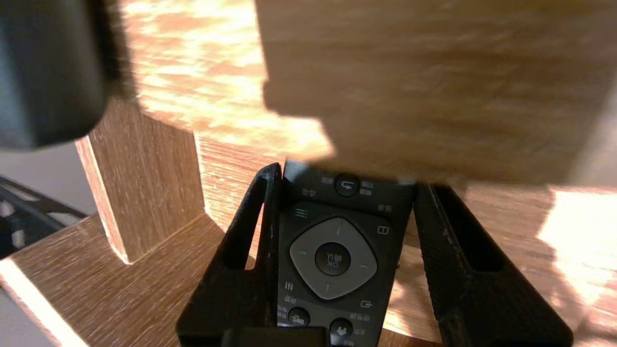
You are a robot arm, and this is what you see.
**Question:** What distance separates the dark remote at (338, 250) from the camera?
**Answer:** 10.5 cm

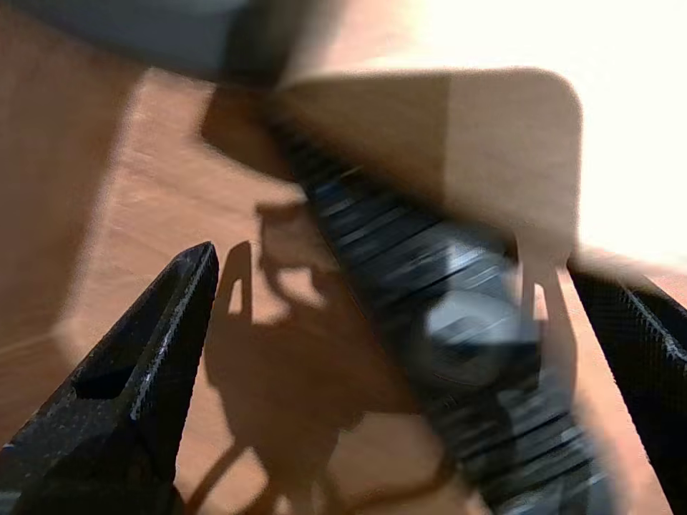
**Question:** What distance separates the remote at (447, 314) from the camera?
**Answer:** 14.5 cm

